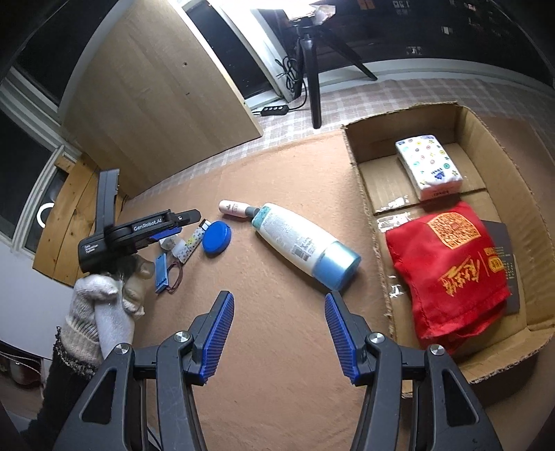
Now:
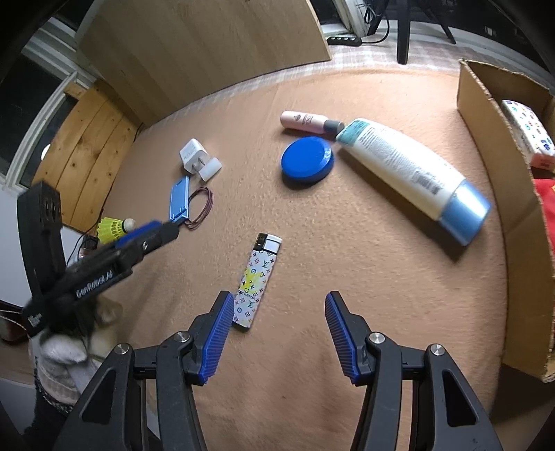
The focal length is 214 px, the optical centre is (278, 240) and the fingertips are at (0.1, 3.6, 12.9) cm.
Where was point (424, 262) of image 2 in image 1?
[310, 306]
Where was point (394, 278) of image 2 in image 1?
[291, 319]
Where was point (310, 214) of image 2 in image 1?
[239, 281]
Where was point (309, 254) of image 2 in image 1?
[241, 308]
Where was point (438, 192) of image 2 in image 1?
[308, 258]
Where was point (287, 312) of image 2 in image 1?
[233, 346]
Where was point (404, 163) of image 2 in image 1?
[287, 240]
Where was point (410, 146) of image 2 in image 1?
[295, 223]
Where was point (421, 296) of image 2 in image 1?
[310, 330]
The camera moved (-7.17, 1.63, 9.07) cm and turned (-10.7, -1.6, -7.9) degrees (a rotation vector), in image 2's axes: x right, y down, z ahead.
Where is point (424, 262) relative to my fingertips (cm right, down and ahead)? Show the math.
In image 1: (310, 306)
Lens distortion: too large to triangulate
Depth ≈ 12.7 cm
Right of the camera ≈ 10.5 cm
Down from the camera ≈ 1.6 cm
From the fingertips = (right, down, depth) - fingertips = (10.5, 1.6, 12.7) - (0.1, 3.6, 12.9) = (10.4, -2.0, -0.2) cm
If I closed now, would that point be between the fingertips? no
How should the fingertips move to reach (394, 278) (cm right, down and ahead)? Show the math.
In image 1: (291, 319)
Lens distortion: too large to triangulate
Depth ≈ 13.4 cm
Right of the camera ≈ 8.2 cm
Down from the camera ≈ 2.6 cm
From the fingertips = (right, down, depth) - fingertips = (8.2, 2.6, 13.4) - (0.1, 3.6, 12.9) = (8.1, -1.0, 0.5) cm
If I closed now, would that point be between the fingertips? no
